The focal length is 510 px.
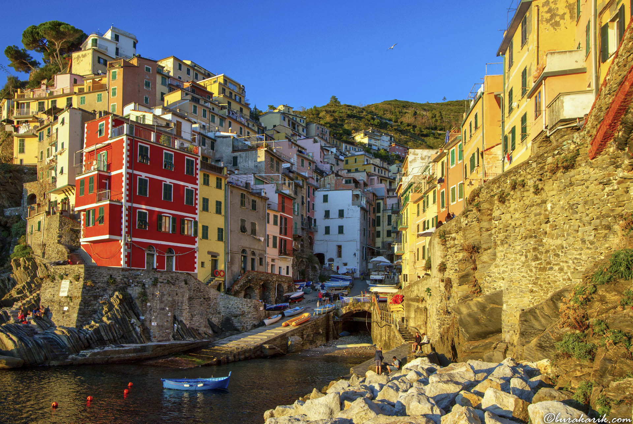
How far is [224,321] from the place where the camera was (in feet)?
158

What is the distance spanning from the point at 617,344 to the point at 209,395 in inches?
881

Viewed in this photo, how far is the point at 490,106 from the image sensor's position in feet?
114

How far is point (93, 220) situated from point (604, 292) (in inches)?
1606

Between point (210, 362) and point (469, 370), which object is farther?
point (210, 362)

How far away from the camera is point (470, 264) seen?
27.1 metres

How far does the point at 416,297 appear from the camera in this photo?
135 ft

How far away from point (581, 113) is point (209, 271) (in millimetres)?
37734

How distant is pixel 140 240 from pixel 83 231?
6.08 metres

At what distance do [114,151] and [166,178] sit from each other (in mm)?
5065

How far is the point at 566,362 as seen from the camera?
52.1 feet

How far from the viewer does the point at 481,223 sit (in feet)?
85.0

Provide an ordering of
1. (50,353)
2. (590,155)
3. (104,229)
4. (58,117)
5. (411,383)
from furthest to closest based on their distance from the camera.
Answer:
(58,117) > (104,229) > (50,353) > (411,383) > (590,155)

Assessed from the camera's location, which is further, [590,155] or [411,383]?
[411,383]

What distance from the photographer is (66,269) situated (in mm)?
41312

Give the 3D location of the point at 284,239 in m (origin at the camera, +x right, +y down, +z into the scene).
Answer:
(-4.11, 3.59, 65.62)

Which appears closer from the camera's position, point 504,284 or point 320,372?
point 504,284

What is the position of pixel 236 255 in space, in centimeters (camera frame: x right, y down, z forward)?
(-856, 463, 5469)

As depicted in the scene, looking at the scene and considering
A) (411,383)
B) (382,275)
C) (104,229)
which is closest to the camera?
(411,383)

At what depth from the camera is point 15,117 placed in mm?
77312

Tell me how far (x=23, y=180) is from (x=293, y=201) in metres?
35.6

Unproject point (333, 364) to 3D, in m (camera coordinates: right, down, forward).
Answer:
(1.37, 12.13, 40.38)

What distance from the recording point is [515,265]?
2138cm
